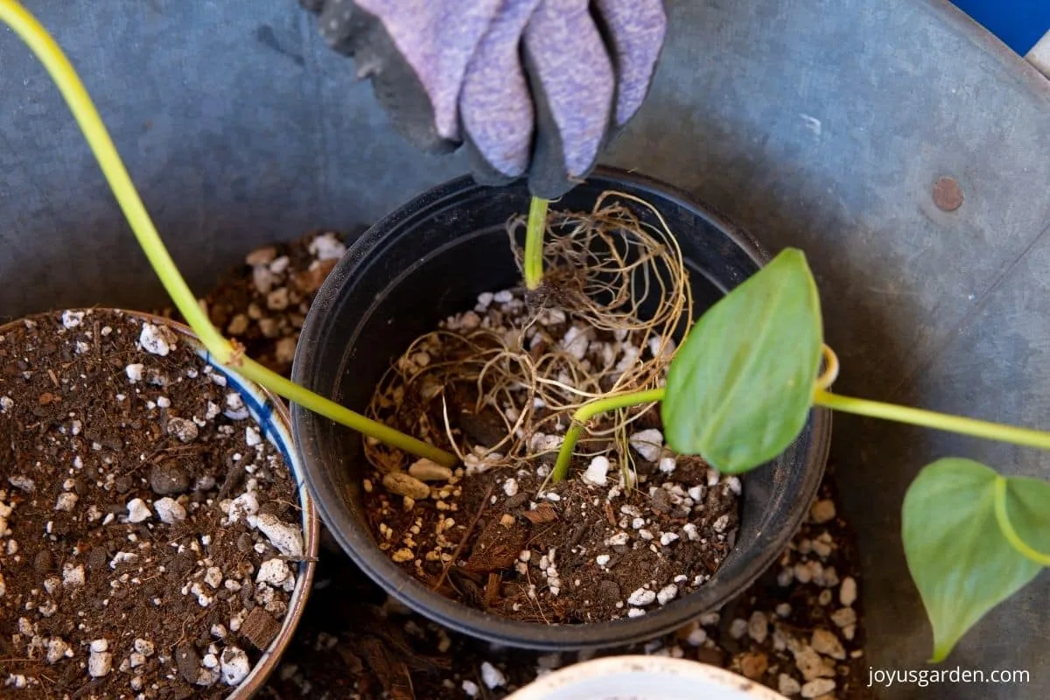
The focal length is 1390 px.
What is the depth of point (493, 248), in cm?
50.7
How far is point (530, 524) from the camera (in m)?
0.485
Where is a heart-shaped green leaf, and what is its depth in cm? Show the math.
Location: (746, 369)
Edge pixels: (704, 458), (801, 252)
Apparent span = √((801 − 704)² + (458 − 252)²) = 228 px
Real span ≈ 6.3 cm
Depth = focal length × real span / apparent span = 1390 × 6.3 / 228 = 38.4 cm
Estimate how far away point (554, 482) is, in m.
0.486
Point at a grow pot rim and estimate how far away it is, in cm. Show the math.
Location: (464, 612)
Edge pixels: (321, 289), (716, 608)
Apparent span = √((716 − 321)² + (608 − 289)²) = 508 px
Real span ≈ 15.5 cm
Depth = focal length × real span / apparent span = 1390 × 15.5 / 508 = 42.4 cm
